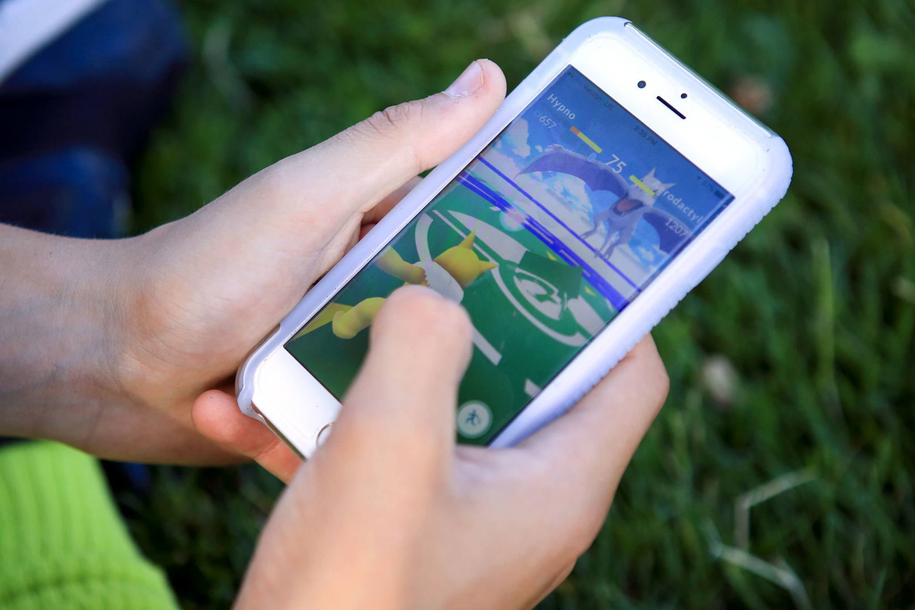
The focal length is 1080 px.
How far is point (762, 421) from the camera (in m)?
0.343
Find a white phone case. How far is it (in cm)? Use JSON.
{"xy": [620, 324], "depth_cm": 27.2}
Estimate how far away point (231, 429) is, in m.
0.295
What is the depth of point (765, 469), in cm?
34.1
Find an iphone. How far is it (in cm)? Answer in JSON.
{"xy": [543, 241], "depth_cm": 28.3}
